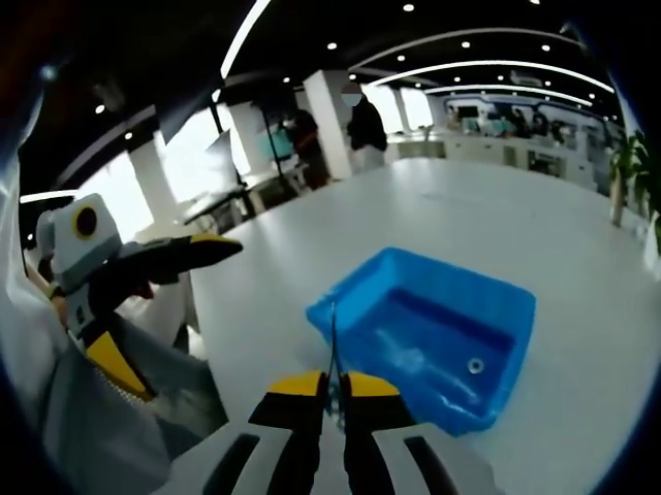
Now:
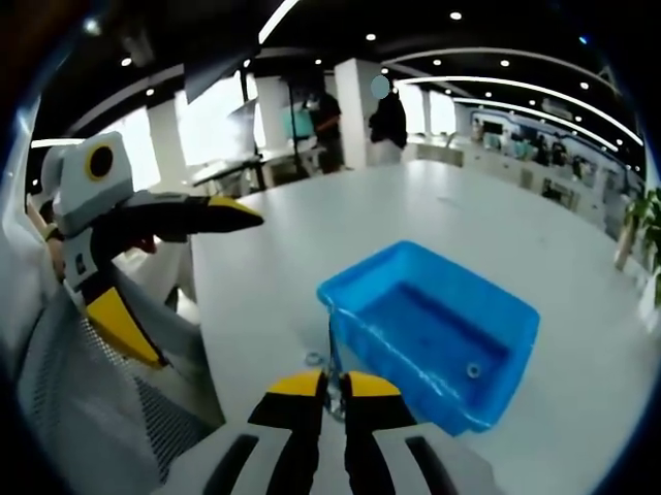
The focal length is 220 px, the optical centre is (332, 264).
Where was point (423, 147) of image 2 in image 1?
[404, 146]
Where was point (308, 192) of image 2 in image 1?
[296, 211]
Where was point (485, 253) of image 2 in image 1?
[477, 241]
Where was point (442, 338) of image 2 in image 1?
[440, 338]
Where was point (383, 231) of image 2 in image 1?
[372, 240]
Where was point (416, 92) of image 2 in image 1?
[387, 92]
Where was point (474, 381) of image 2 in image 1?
[476, 376]
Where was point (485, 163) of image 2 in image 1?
[467, 148]
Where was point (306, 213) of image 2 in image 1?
[295, 235]
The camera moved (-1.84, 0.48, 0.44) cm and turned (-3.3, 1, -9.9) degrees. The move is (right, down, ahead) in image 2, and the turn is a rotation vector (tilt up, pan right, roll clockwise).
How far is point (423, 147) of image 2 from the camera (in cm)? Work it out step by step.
Match in image 1: (404, 146)
Lens distortion: too large to triangulate
Estimated depth ≈ 249.0 cm
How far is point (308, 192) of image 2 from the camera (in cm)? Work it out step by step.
Match in image 1: (296, 211)
Lens distortion: small
With the camera's turn undone = (296, 211) rotated by (3.3, -1, 9.9) degrees = (302, 191)
Parallax in x = 302 - 308 = -6 px, too small to triangulate
Estimated depth ≈ 61.8 cm
